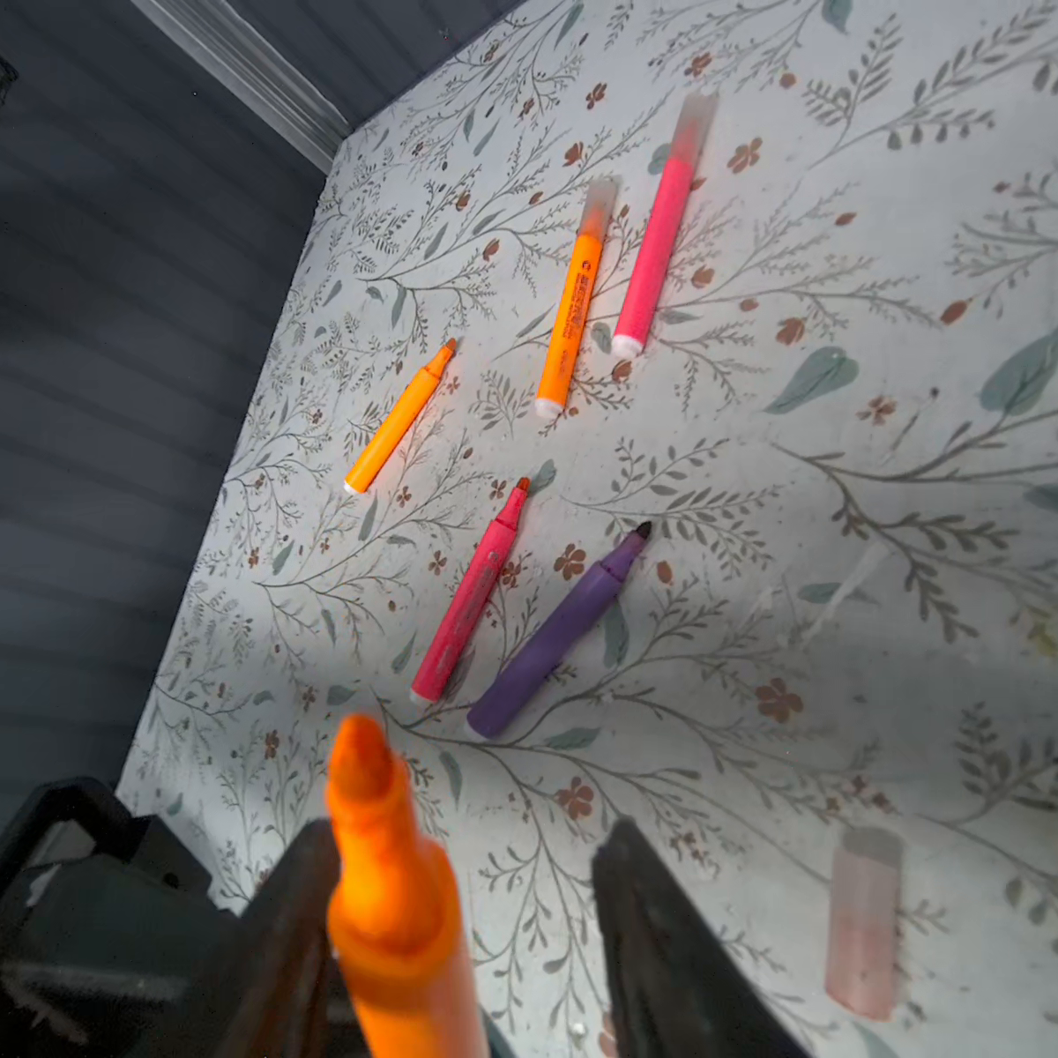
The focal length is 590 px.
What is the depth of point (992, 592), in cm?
17.3
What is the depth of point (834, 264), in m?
0.24
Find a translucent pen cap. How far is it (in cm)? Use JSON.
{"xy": [604, 189], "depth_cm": 33.0}
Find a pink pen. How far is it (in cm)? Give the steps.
Position in the image: (634, 324)
Endpoints: (624, 356), (702, 96)
Size in the image = √((702 − 624)² + (356 − 96)²) = 271 px
True size ≈ 13.7 cm
Distance from the camera = focal length × true size ÷ size in the image = 590 × 13.7 ÷ 271 = 29.8 cm
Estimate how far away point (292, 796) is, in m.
0.37
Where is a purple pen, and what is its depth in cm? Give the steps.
Position in the image: (599, 585)
Endpoints: (475, 731), (651, 527)
Size in the image = √((651 − 475)² + (731 − 527)²) = 269 px
True size ≈ 11.7 cm
Distance from the camera = focal length × true size ÷ size in the image = 590 × 11.7 ÷ 269 = 25.7 cm
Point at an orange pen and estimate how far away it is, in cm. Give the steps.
Position in the image: (428, 376)
Endpoints: (349, 493), (454, 339)
Size in the image = √((454 − 349)² + (493 − 339)²) = 186 px
True size ≈ 12.2 cm
Distance from the camera = focal length × true size ÷ size in the image = 590 × 12.2 ÷ 186 = 38.7 cm
